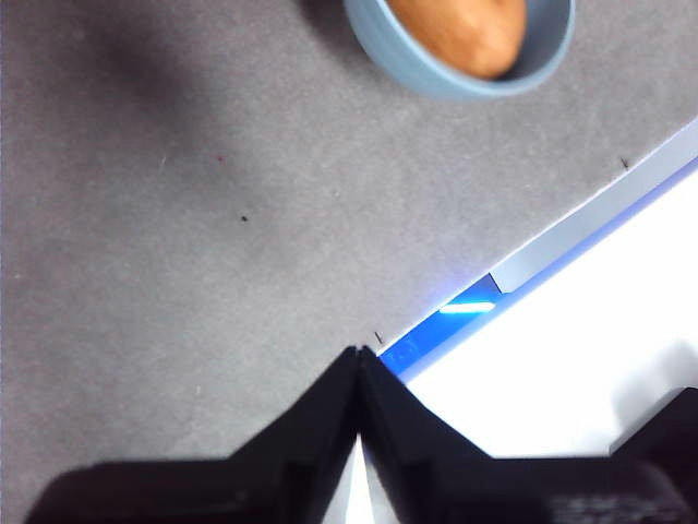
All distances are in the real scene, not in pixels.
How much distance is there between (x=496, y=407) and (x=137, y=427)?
21.9 cm

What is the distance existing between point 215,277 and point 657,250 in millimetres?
310

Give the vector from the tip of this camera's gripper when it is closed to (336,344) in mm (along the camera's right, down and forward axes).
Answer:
(-14, 20, 177)

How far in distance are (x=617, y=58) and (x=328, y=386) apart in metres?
0.360

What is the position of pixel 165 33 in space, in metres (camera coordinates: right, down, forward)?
(-0.107, -0.128, 0.278)

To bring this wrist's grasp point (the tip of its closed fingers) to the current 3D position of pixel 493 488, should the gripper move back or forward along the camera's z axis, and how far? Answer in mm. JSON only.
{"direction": "back", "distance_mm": 70}

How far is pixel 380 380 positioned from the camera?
108 millimetres

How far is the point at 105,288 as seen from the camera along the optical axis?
26.9 centimetres

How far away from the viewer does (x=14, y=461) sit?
0.256 m

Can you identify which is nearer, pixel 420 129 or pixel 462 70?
pixel 462 70

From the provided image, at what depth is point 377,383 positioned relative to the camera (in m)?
0.106

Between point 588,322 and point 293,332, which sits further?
point 588,322

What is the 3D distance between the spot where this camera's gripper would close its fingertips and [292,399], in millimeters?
182

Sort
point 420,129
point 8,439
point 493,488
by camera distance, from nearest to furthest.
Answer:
point 493,488
point 8,439
point 420,129

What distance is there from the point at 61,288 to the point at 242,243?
96mm

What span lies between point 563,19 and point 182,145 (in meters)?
0.227

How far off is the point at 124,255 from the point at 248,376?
3.75 inches

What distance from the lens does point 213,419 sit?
282 mm

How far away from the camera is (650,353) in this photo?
361mm

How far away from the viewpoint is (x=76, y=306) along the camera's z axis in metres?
0.265

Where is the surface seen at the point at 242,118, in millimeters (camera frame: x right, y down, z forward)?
(-67, -84, 289)

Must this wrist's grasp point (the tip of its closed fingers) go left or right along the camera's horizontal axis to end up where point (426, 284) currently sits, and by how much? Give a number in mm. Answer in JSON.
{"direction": "right", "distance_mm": 44}

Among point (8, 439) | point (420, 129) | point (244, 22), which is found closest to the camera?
point (8, 439)

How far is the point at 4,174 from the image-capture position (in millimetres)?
257

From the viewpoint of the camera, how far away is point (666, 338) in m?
0.365

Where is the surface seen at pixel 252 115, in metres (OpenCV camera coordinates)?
(-0.061, -0.086, 0.290)
